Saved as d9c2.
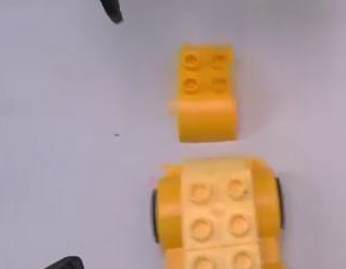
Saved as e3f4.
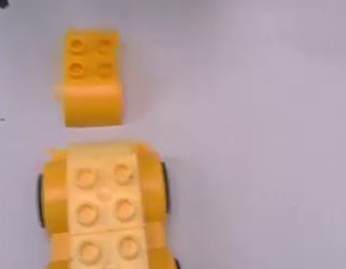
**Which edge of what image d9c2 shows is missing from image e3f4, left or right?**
left

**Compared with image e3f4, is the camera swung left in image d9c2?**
yes

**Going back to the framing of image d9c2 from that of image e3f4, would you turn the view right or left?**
left

